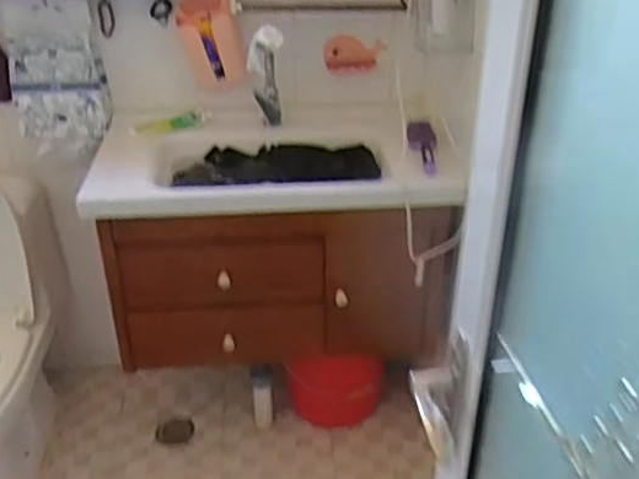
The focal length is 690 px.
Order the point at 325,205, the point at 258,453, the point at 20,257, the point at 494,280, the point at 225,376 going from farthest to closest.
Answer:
the point at 225,376 → the point at 258,453 → the point at 20,257 → the point at 325,205 → the point at 494,280

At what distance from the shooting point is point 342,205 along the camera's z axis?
1484 mm

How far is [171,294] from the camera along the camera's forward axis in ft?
5.094

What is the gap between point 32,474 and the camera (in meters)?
1.758

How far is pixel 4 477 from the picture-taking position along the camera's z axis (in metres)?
1.645

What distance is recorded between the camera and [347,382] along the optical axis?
1728 mm

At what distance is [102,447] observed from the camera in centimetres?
185.9

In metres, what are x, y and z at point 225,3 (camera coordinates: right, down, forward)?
(-0.214, -0.540, 1.585)

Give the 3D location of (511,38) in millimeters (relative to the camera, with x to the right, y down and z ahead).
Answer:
(159, -166, 567)

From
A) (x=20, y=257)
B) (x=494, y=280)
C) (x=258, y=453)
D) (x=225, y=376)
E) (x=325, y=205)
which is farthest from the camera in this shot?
(x=225, y=376)

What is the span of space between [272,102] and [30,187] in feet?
2.016

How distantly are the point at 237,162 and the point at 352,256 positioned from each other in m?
0.402

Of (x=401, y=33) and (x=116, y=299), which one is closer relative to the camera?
(x=116, y=299)

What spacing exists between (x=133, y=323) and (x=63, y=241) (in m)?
0.440

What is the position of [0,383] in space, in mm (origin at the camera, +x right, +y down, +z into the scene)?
(-738, 334, 1621)

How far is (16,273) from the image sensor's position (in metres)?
1.651

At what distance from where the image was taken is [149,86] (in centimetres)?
166.7

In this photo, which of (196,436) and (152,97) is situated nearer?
(152,97)

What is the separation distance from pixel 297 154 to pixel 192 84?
0.992 feet

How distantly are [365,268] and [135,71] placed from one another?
0.719 metres

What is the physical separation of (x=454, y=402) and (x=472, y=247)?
0.638 ft

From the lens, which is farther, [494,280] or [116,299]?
[116,299]

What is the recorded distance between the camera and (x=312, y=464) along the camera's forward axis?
1.791 m
